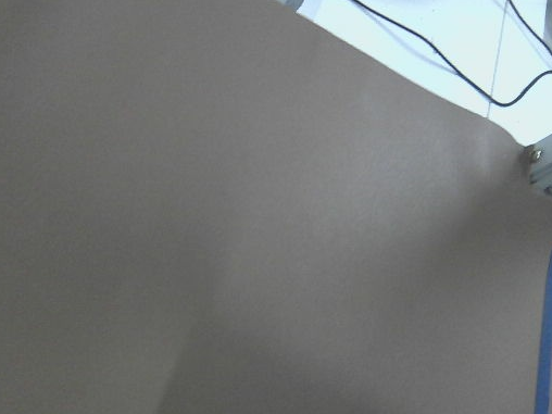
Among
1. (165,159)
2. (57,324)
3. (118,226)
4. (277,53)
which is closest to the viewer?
(57,324)

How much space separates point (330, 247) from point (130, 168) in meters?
0.110

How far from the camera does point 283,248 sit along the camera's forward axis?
26.0cm

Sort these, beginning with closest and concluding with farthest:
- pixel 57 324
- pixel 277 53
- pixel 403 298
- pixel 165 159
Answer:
pixel 57 324 < pixel 165 159 < pixel 403 298 < pixel 277 53

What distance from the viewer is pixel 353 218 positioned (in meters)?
0.282

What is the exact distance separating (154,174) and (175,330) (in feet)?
0.250

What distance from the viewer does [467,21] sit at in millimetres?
560

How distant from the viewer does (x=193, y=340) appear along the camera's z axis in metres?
0.228

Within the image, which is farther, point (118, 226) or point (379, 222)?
point (379, 222)

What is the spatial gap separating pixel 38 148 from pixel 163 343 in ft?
0.348

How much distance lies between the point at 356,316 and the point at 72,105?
176mm

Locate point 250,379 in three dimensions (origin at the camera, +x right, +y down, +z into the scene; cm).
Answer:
(-1.2, 7.9, 23.0)

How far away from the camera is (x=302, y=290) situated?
255 millimetres

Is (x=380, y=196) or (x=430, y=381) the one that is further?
(x=380, y=196)

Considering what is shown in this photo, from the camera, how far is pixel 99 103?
0.827ft

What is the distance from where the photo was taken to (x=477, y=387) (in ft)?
0.891

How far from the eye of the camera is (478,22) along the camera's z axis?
56.6 cm

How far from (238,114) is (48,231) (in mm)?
115

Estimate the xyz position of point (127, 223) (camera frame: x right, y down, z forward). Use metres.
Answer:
(-0.069, 0.008, 0.236)

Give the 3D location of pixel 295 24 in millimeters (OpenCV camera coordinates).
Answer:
(12, -115, 317)

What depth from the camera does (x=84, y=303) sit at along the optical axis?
0.712 ft

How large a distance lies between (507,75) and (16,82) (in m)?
0.495
